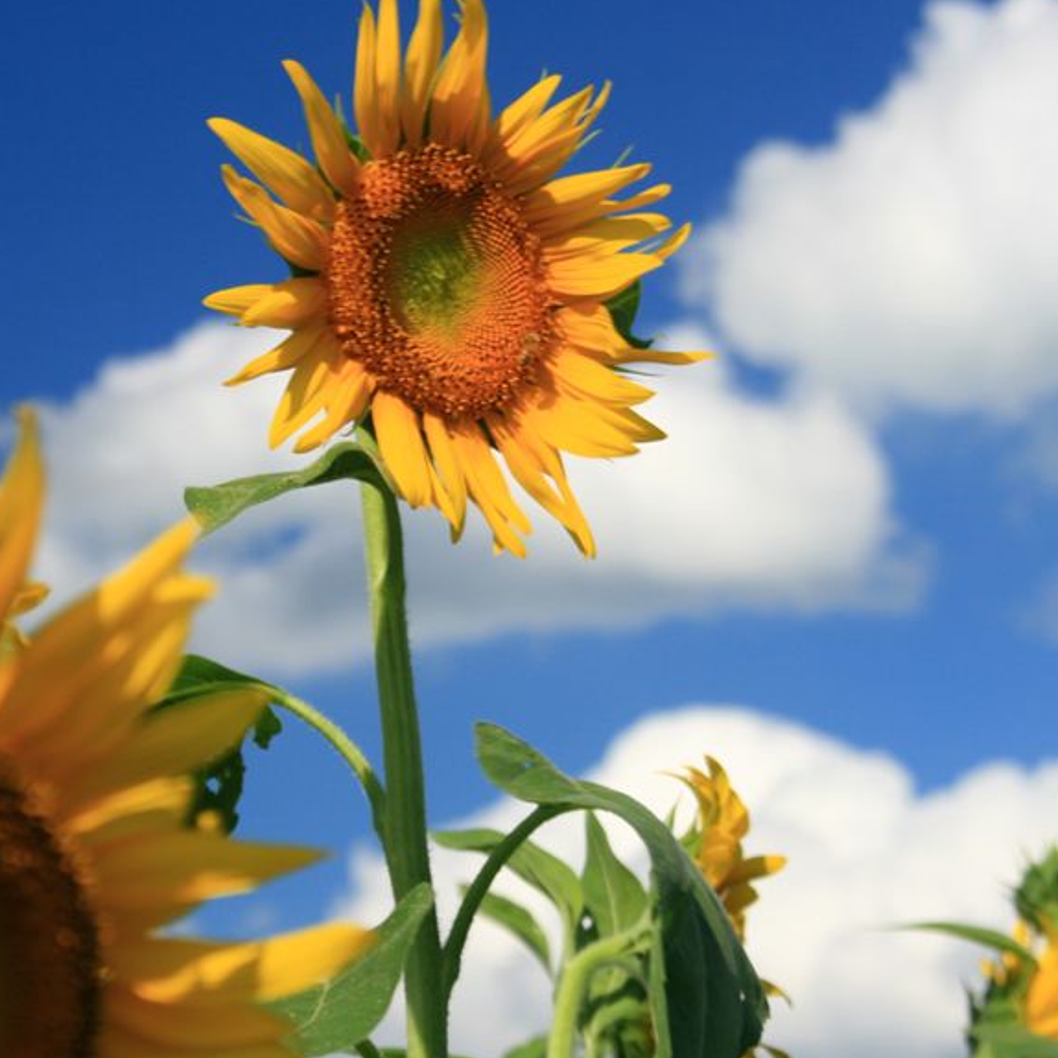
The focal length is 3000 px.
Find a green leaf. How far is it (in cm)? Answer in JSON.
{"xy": [679, 963], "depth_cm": 88.4}
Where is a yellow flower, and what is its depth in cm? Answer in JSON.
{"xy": [448, 271], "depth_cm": 113.3}
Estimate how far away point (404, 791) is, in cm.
96.1
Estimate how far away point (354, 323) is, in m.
1.08
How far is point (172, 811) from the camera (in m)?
0.73
